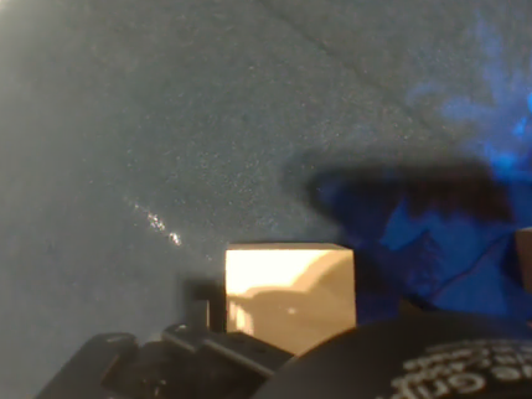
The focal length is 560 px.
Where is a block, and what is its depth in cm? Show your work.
Pixel: (289, 280)
Edge pixels: (227, 298), (354, 298)
Apparent span = 354 - 227 = 127 px
Real span ~ 4.7 cm
Depth = focal length * real span / apparent span = 560 * 4.7 / 127 = 20.7 cm
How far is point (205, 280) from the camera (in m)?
0.263
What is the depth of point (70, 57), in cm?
27.3
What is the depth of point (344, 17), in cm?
26.5
